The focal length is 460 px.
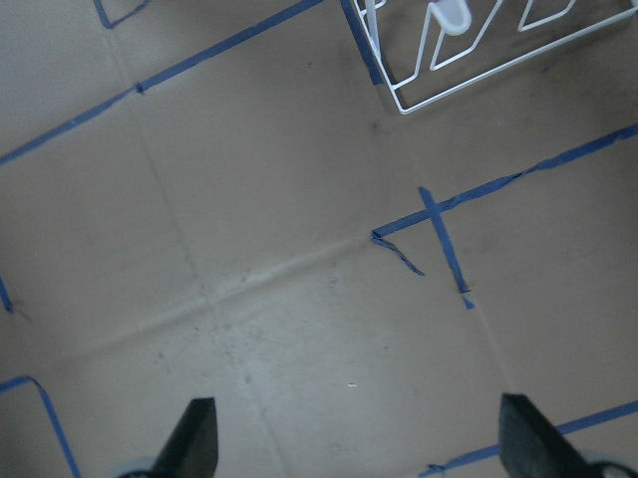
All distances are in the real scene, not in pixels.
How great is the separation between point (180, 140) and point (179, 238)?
104 millimetres

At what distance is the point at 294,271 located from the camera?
482 mm

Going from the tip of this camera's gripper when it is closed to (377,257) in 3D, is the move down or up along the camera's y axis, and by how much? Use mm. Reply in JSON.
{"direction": "up", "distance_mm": 39}

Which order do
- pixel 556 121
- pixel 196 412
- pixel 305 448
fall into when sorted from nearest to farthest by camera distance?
pixel 196 412, pixel 556 121, pixel 305 448

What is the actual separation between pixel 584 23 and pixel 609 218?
0.181 m

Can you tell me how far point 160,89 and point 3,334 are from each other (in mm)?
344

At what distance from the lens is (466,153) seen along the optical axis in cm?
44.7

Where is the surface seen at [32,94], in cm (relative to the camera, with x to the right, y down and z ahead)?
(-32.5, -16.4, 52.0)

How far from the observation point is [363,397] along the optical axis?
0.477 metres

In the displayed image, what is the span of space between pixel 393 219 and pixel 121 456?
1.339 feet

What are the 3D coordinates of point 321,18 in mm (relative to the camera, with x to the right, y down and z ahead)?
(0, -220, 463)

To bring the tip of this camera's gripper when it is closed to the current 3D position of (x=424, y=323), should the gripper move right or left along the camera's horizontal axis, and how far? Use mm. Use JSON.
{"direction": "right", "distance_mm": 91}

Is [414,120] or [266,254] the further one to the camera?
[266,254]

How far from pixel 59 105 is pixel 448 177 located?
0.430 meters

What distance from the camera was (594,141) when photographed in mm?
427

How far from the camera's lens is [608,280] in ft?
1.416

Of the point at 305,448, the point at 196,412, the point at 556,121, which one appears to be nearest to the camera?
the point at 196,412

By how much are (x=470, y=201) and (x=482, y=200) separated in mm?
12

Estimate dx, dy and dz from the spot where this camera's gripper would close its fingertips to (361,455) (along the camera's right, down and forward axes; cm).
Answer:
(3.0, 16.7, 32.0)

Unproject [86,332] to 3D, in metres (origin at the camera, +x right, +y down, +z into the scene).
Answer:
(-0.267, 0.106, 0.526)

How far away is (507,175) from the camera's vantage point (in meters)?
0.442

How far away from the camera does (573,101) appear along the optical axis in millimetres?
429

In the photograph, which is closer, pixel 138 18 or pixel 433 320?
pixel 433 320

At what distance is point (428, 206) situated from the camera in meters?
0.456

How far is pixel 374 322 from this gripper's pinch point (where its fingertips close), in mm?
315

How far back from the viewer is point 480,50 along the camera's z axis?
439 mm

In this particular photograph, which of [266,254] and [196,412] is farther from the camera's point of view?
[266,254]
